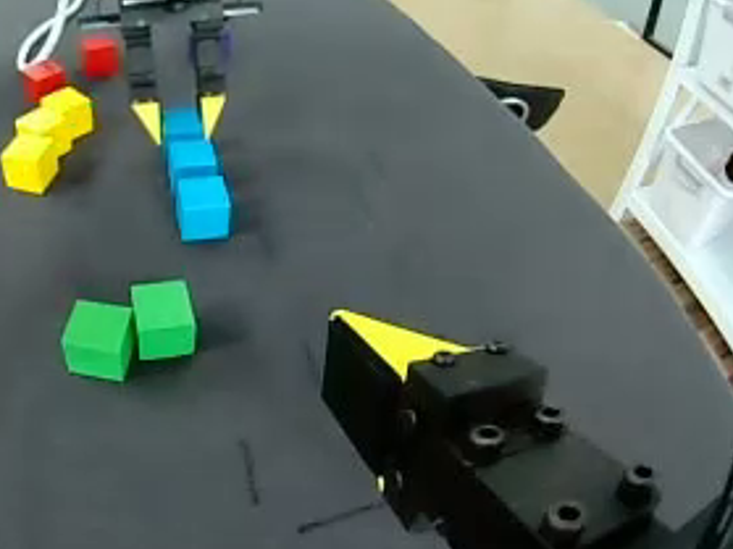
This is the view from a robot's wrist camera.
* **the spot at <208, 529> camera depth:** 233 mm.
* **the spot at <245, 43> depth value:** 551 mm.
* **the spot at <547, 17> z-depth:** 3068 mm.
* **the spot at <566, 345> z-depth:** 355 mm.
